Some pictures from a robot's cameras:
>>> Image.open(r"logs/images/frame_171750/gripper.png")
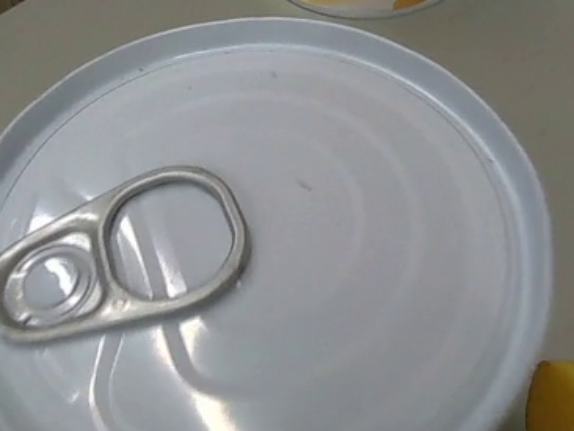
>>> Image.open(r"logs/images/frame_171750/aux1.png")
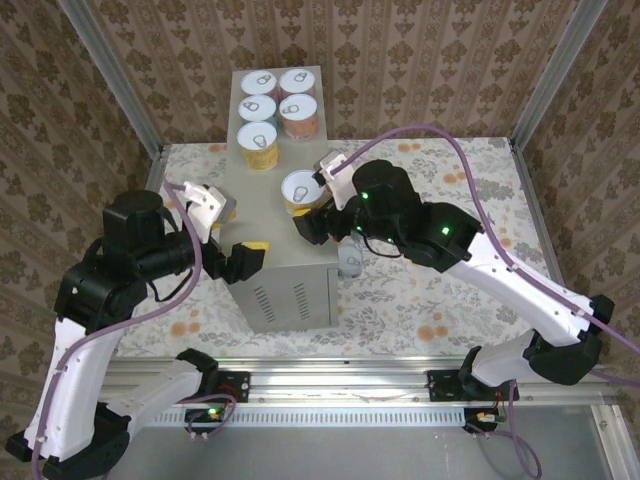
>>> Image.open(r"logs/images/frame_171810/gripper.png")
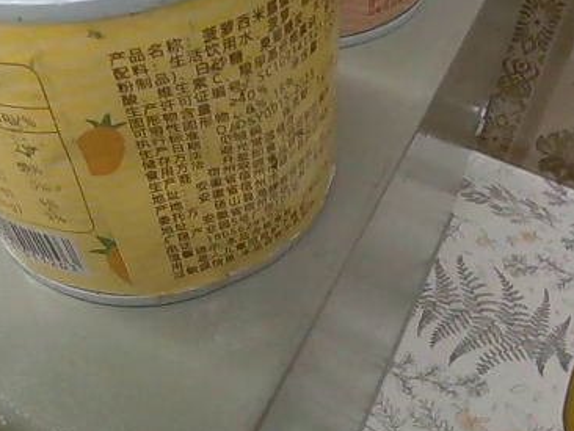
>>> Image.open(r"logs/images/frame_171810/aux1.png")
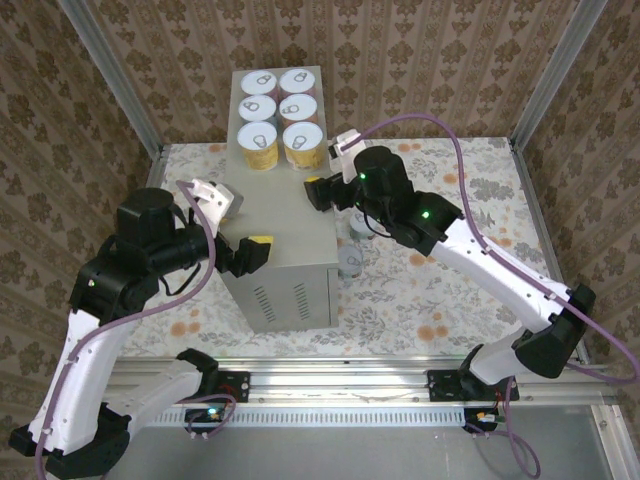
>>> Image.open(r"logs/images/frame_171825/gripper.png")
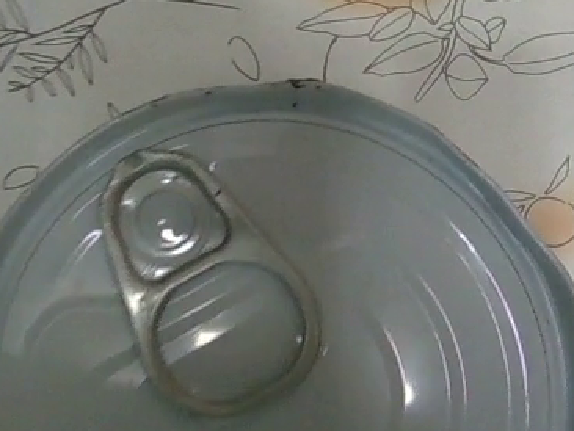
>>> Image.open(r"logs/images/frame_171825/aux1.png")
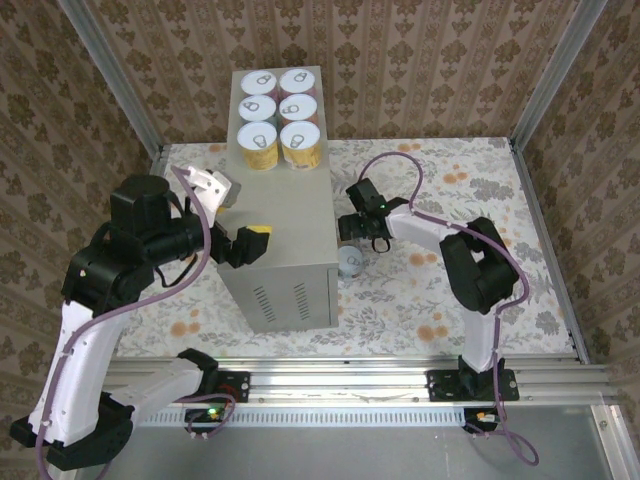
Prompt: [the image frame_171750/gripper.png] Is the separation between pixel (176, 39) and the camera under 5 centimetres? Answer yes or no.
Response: no

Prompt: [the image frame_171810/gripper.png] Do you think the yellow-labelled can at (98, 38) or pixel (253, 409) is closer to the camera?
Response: the yellow-labelled can at (98, 38)

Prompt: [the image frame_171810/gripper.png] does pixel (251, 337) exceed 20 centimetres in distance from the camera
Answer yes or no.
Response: no

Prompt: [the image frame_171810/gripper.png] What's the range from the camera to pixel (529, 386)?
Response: 46.8 centimetres

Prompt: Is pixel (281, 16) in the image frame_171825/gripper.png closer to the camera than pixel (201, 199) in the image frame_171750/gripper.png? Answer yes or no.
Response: no

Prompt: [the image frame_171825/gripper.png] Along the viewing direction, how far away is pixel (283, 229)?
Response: 7.7 centimetres

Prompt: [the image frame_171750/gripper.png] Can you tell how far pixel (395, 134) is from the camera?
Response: 9.2 centimetres

